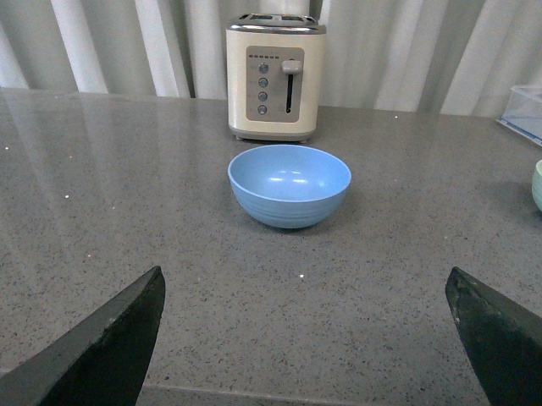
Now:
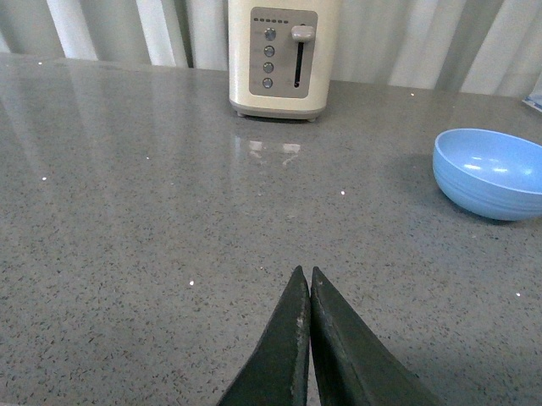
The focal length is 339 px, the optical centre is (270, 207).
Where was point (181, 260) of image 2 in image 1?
[189, 261]
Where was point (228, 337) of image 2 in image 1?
[230, 321]
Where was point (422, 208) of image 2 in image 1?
[401, 215]
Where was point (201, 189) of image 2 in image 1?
[205, 202]
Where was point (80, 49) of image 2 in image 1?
[92, 84]
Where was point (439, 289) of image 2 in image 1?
[413, 280]
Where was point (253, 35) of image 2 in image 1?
[249, 69]
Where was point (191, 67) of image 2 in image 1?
[193, 97]
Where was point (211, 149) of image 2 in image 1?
[213, 169]
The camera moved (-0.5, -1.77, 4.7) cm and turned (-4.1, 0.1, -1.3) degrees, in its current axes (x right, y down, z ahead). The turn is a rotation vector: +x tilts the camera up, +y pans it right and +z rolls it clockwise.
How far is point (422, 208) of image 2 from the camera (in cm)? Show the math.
Match in image 1: (401, 215)
Lens distortion: small
Without the rotation = (401, 215) rotated by (4.1, -0.1, 1.3) degrees = (400, 194)
Shift in x = 400 - 422 = -22 px
Pixels from centre = 400 - 270 = 130 px
Depth = (focal length * move right - pixels from centre * move ahead) / shift = (339 * (-0.5) - 130 * 4.7) / (-22) = (-169.5 - 611) / (-22) = -780.5 / (-22) = 35.5 cm
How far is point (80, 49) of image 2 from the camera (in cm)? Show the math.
Match in image 1: (92, 84)
Lens distortion: small
Without the rotation = (92, 84) rotated by (4.1, -0.1, 1.3) degrees = (89, 51)
Shift in x = 89 - 80 = 9 px, too small to triangulate
Estimated depth: about 73.1 cm
